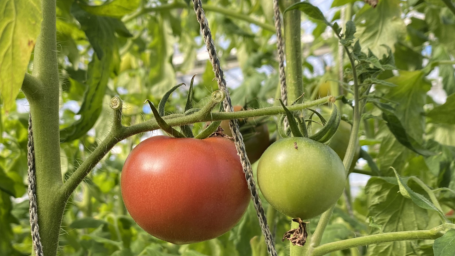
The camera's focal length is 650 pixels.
(1) Is distance camera to the red tomato seen at 185,188 smaller than 20 cm? (Y/N)
Solution: N
(2) Distance of the green branch seen at 152,125 from the lens, in cm?
Solution: Approx. 37.1 cm
(3) Work out how far the green tomato seen at 301,176 is from the camera's viewpoint. Answer in cm.
Solution: Approx. 35.7 cm
(4) I'd like the distance from the camera to the spot at pixel 54,150. Answer in cm.
Solution: Approx. 39.6 cm
(5) Find the distance between the spot at pixel 132,172 and the camera. Answer in cm.
Solution: Approx. 39.1 cm
(6) What distance is the spot at pixel 181,187 from the camera at, in cm?
Solution: Approx. 38.1 cm
